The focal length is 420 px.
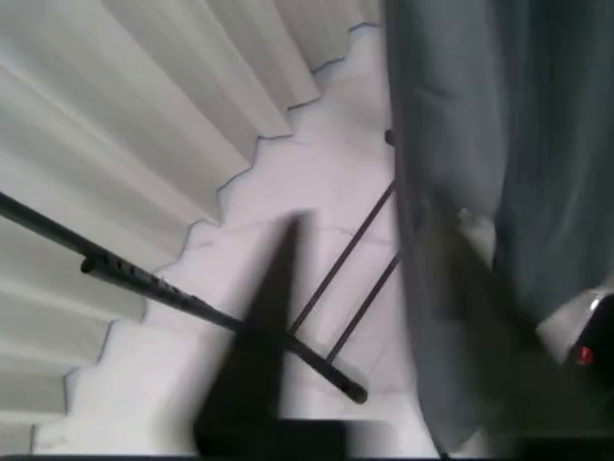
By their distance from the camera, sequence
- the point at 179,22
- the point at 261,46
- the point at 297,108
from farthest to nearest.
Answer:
the point at 297,108, the point at 261,46, the point at 179,22

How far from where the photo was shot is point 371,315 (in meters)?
1.106

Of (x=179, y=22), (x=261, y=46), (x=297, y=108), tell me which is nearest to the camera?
(x=179, y=22)

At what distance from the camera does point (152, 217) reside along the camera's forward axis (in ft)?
4.388

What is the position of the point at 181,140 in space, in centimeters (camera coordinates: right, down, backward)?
(-38.2, -27.5, -129.3)

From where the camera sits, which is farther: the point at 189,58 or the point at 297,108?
the point at 297,108

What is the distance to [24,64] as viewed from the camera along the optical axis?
0.893 metres

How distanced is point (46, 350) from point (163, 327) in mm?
319

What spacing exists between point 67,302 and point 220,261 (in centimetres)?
44.5

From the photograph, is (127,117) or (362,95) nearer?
(127,117)

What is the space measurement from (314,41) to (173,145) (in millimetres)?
623

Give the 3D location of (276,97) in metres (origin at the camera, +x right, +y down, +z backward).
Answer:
(-0.099, -0.444, -1.406)

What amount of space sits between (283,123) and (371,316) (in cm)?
74.0

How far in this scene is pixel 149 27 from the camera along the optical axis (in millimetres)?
1045

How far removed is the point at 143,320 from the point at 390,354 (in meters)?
0.827

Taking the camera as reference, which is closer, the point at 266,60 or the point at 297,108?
the point at 266,60

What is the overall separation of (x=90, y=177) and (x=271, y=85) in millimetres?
621

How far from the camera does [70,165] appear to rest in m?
1.083

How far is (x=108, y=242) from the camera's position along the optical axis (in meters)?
1.260

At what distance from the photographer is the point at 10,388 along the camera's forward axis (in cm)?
122.1

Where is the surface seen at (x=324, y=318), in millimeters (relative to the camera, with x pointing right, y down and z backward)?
(50, 246, -1156)

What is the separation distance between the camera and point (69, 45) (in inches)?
37.80

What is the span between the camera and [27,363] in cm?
123.5
